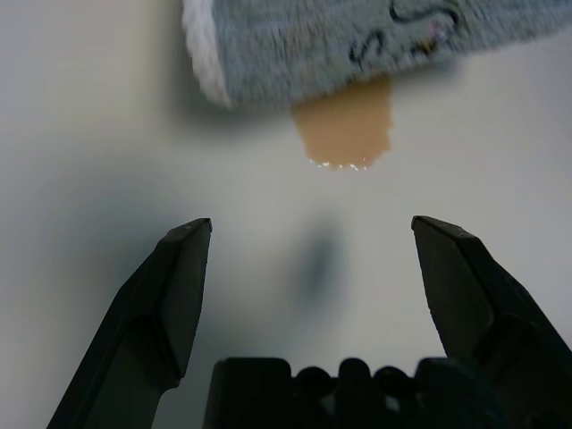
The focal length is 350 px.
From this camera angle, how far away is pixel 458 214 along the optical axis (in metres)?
0.19

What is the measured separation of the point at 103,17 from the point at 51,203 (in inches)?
3.91

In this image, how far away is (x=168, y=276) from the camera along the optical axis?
0.09 meters

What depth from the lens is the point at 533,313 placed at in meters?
0.08

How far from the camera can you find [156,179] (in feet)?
0.54

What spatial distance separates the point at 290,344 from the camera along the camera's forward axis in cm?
16.2

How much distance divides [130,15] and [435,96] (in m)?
0.17

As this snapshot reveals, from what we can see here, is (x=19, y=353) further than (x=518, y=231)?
No

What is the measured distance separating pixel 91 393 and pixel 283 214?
0.403ft

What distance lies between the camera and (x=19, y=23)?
169mm

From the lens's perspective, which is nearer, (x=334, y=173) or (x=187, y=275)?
(x=187, y=275)

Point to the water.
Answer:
(344,135)

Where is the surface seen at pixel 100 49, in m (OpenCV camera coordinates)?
(-0.092, -0.083, 0.174)

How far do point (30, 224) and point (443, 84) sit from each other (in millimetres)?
229

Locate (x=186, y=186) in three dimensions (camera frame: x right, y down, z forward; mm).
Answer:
(-48, -14, 168)

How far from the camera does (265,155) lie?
179 millimetres

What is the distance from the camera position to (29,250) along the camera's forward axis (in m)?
0.15

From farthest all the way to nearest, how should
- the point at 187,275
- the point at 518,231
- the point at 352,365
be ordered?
the point at 518,231, the point at 187,275, the point at 352,365
